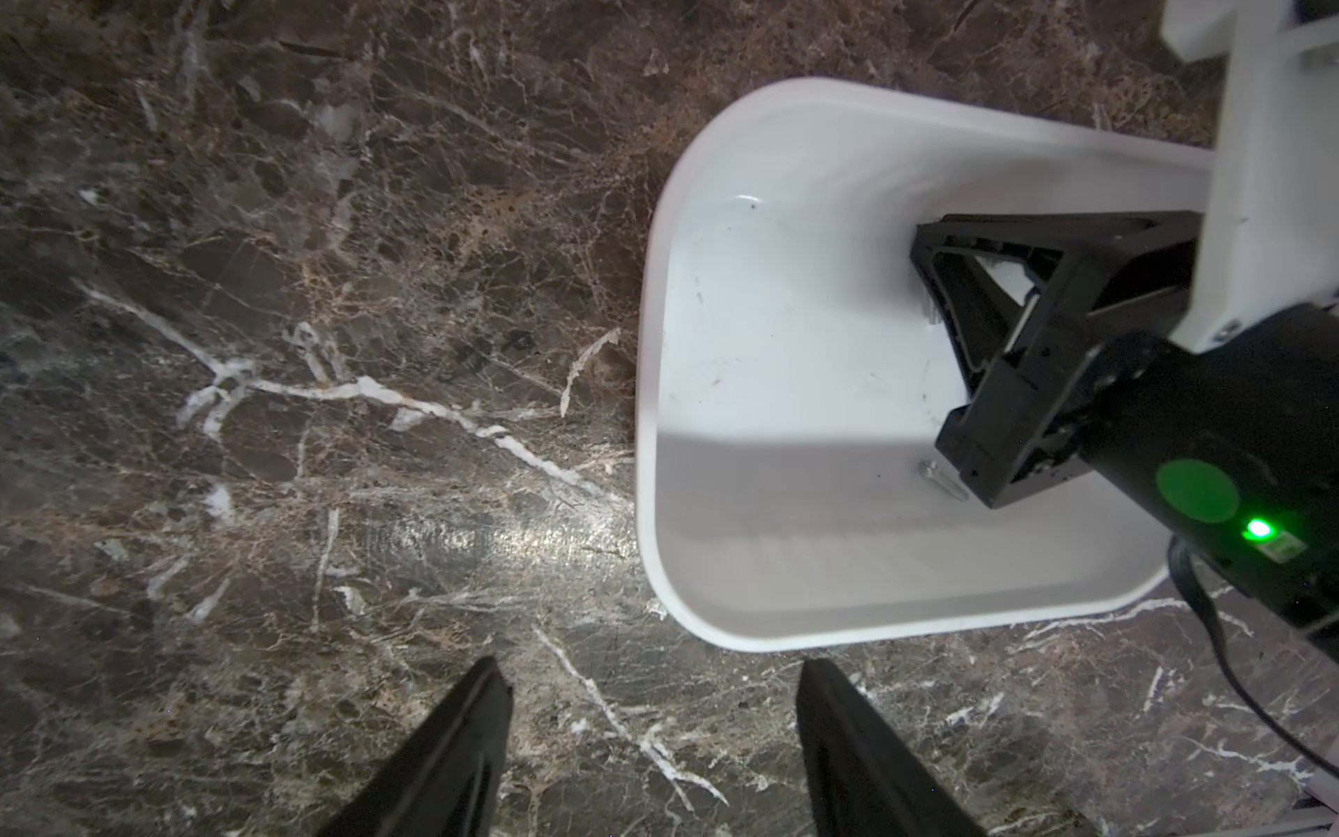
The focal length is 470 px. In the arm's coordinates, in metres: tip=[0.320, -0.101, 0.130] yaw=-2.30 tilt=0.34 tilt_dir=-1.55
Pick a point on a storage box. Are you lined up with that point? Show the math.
Storage box: at (648, 435)
Where the gripper would land: (589, 478)
Gap right in the image ≈ 0.011 m
Gap up in the image ≈ 0.036 m
Image right, in the arm's axes = (cos(yaw), sin(yaw)) = (cos(-2.30), sin(-2.30)) = (-0.666, -0.746)
Image up, in the arm's axes = (-sin(yaw), cos(yaw)) = (0.746, -0.666)
Move = gap right × image right + gap up × image up = 0.011 × (-0.666, -0.746) + 0.036 × (0.746, -0.666) = (0.020, -0.032) m
Goal = tip + move = (0.320, -0.101) + (0.020, -0.032) = (0.340, -0.133) m
Length of the move = √(0.020² + (-0.032)²) = 0.038 m
Lined up (within 0.02 m)? 0.038 ≥ 0.02, so no
